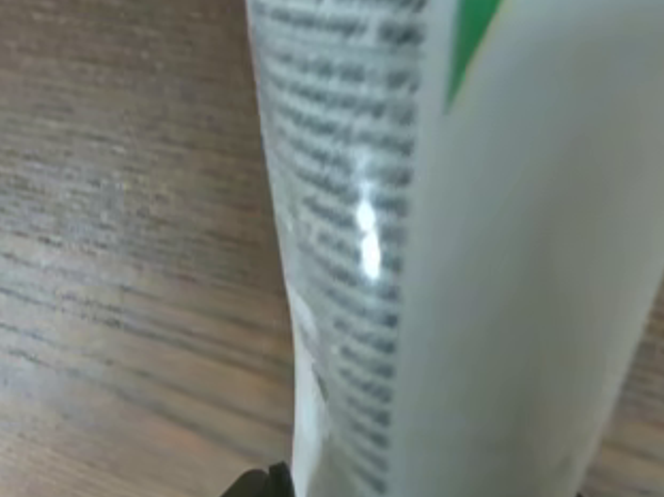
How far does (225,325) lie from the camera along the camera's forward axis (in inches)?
4.89

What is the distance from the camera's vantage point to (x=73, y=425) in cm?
15.1

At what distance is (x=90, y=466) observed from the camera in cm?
15.3

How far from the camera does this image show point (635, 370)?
97 mm

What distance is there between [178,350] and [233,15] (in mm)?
61

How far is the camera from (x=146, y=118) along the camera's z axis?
11.6cm

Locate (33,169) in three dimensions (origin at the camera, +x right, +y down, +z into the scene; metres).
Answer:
(-0.053, -0.014, 0.130)

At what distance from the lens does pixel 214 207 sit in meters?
0.116

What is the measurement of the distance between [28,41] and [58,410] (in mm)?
76

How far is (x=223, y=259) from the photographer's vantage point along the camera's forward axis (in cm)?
11.9

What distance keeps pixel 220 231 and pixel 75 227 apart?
31 millimetres

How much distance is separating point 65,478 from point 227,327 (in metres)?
0.065

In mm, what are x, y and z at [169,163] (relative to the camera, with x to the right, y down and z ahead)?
(-26, -14, 117)

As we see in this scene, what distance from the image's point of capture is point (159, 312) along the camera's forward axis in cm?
12.9

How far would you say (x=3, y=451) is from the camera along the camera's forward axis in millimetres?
164

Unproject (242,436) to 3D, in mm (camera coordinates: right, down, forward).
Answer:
(-17, 36, 132)

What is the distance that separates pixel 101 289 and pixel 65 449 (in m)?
0.045

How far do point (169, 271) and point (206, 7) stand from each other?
4.6 centimetres
